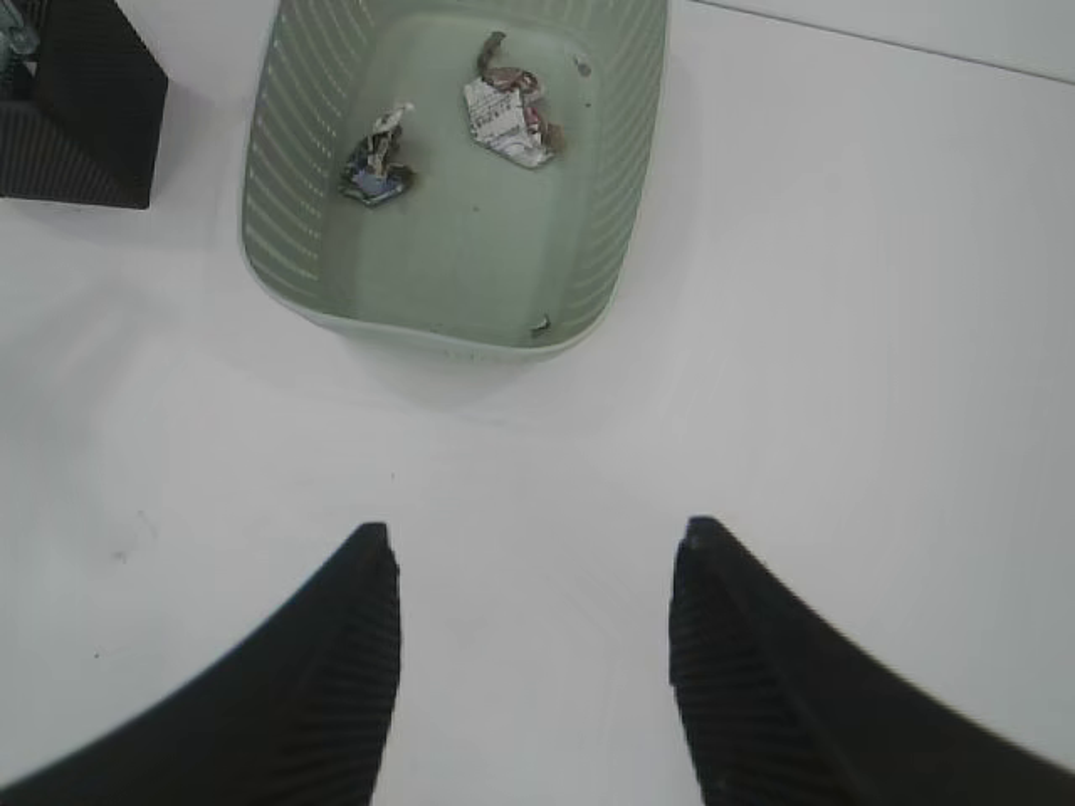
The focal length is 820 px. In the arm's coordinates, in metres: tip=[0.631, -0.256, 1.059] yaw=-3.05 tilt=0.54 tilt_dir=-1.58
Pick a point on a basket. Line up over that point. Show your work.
Basket: pixel (293, 185)
Spot straight below the gripper: (486, 486)
Gap right in the image ≈ -0.085 m
Gap up in the image ≈ 0.133 m
Image right, in the arm's axes = (cos(yaw), sin(yaw)) = (cos(-3.05), sin(-3.05)) = (-0.996, -0.091)
Image up, in the arm's axes = (-sin(yaw), cos(yaw)) = (0.091, -0.996)
Move = gap right × image right + gap up × image up = -0.085 × (-0.996, -0.091) + 0.133 × (0.091, -0.996) = (0.097, -0.125) m
Target = tip + move = (0.631, -0.256) + (0.097, -0.125) = (0.728, -0.381) m
Distance to move = √(0.097² + (-0.125)²) = 0.158 m
Lined up to begin with (within 0.02 m)? 0.158 ≥ 0.02, so no
